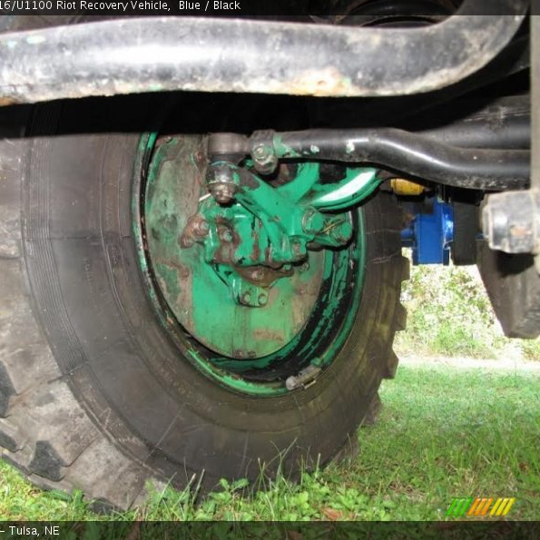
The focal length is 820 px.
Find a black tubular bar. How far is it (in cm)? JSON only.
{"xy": [387, 155], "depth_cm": 130.1}
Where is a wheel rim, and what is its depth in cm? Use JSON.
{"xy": [214, 310], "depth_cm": 169.8}
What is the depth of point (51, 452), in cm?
135.1
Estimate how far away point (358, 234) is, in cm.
191.4
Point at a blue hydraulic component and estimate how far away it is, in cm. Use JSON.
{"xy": [429, 231], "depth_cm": 213.1}
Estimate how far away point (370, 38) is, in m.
1.014
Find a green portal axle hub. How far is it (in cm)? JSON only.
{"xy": [242, 245], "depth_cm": 165.6}
